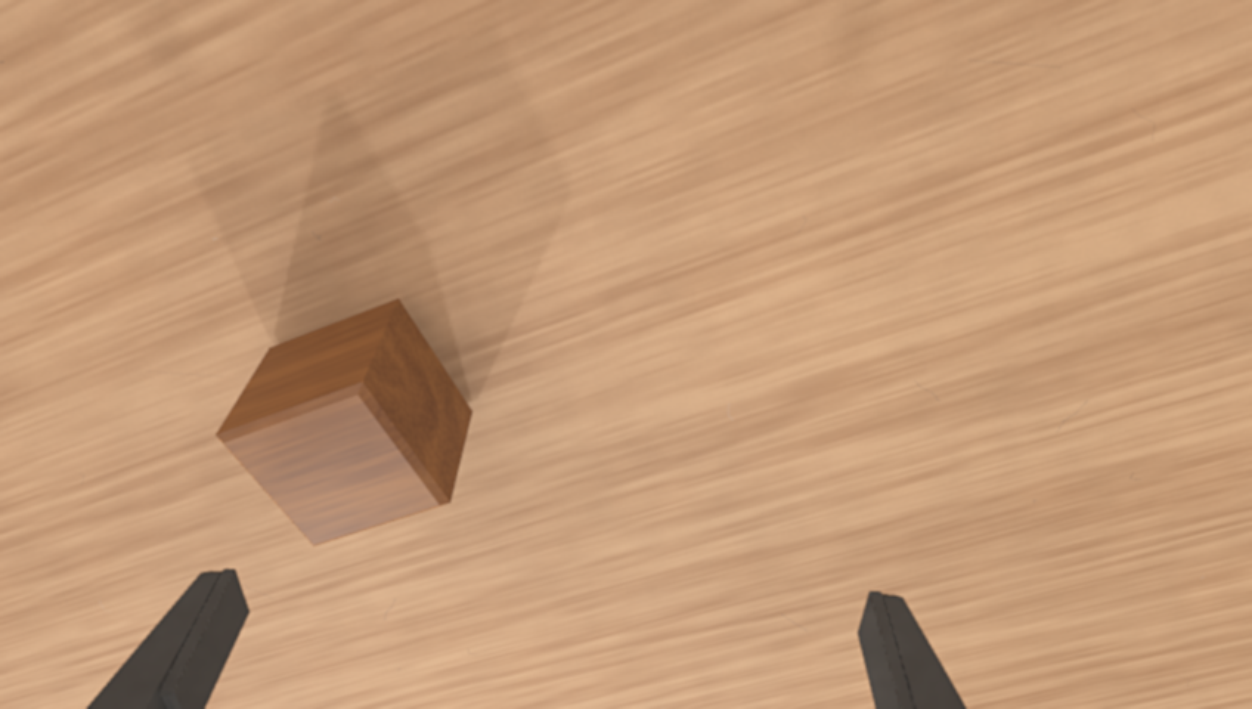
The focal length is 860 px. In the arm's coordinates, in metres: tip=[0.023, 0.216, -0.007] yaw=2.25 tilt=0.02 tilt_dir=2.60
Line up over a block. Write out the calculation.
Block: pixel (352, 426)
Going straight down, the gripper lands at: (571, 402)
Offset right in the image ≈ -0.034 m
Offset up in the image ≈ 0.016 m (as if seen from straight overhead; perspective puts the point's pixel below the landing spot)
Image right, in the arm's axes = (cos(yaw), sin(yaw)) = (cos(2.25), sin(2.25)) = (-0.628, 0.778)
Image up, in the arm's axes = (-sin(yaw), cos(yaw)) = (-0.778, -0.628)
Move = offset right × image right + offset up × image up = -0.034 × (-0.628, 0.778) + 0.016 × (-0.778, -0.628) = (0.009, -0.037) m
Target = tip + move = (0.023, 0.216) + (0.009, -0.037) = (0.032, 0.179) m
Length of the move = √(0.009² + (-0.037)²) = 0.038 m
Lined up already (within 0.02 m)? 0.038 ≥ 0.02, so no
